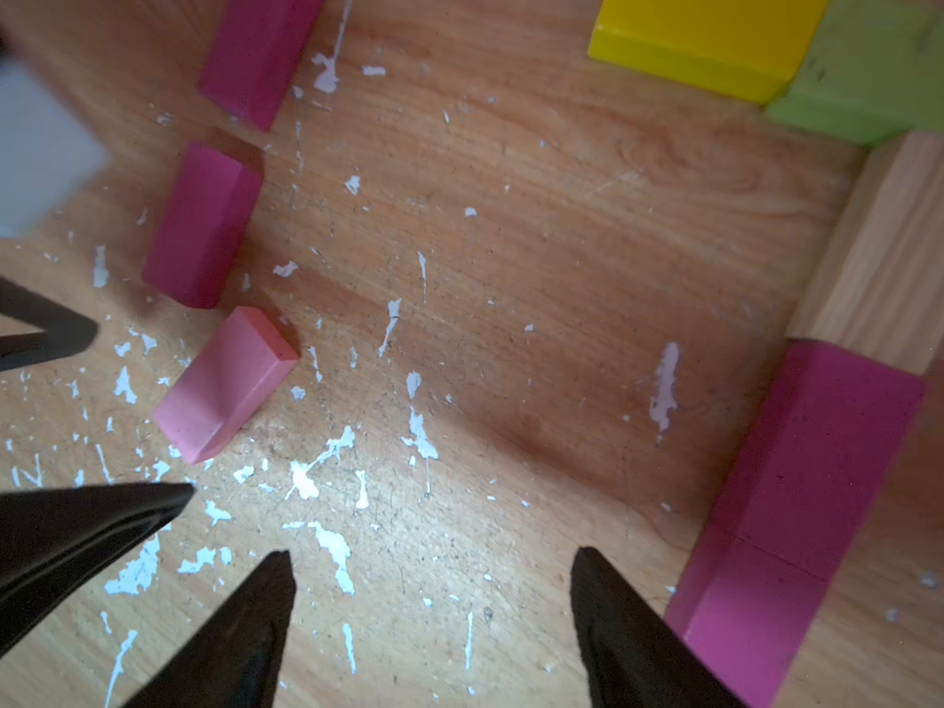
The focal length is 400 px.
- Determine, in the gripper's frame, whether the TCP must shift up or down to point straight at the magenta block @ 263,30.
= up
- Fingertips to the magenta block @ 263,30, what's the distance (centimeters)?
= 19.3
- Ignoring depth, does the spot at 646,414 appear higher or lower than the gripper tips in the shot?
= higher
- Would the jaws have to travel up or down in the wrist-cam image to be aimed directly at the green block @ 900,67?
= up
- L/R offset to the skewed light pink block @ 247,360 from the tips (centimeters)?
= 7.8 to the left
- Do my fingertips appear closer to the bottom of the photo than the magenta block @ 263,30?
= yes
